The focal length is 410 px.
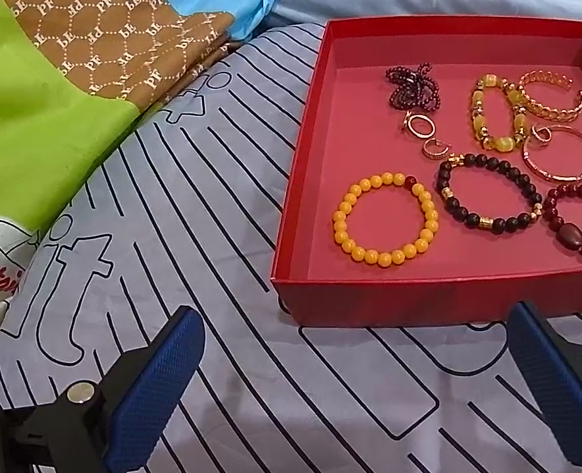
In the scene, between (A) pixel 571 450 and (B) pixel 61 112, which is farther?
(B) pixel 61 112

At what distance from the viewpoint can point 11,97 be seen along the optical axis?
258 millimetres

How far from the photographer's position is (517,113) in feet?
0.811

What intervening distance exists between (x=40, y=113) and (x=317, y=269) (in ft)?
0.854

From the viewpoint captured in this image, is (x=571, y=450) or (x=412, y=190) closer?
(x=571, y=450)

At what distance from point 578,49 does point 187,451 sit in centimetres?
40.8

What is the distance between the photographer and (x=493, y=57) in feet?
0.942

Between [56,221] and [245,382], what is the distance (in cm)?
19.8

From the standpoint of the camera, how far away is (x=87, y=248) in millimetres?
258

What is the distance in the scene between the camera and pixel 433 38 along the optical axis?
0.287m

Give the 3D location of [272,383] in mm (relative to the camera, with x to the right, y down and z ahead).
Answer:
(-11, 72, 191)

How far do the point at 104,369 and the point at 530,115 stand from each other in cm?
33.4

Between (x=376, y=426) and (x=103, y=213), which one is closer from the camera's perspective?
(x=376, y=426)

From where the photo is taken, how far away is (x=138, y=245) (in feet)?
0.849

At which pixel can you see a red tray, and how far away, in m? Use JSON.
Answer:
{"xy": [483, 297], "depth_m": 0.155}

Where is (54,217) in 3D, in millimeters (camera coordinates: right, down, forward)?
(-186, -9, 277)

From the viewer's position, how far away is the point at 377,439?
0.164 m

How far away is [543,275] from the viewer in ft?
0.444

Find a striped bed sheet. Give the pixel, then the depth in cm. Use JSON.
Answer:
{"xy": [285, 421], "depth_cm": 17.8}
